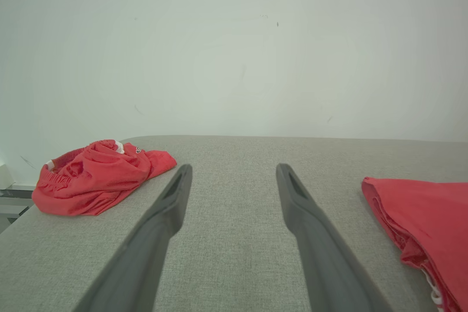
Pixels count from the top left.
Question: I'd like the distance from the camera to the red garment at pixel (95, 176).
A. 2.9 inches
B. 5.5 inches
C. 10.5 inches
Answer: C

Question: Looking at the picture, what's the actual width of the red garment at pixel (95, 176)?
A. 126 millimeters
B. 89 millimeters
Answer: B

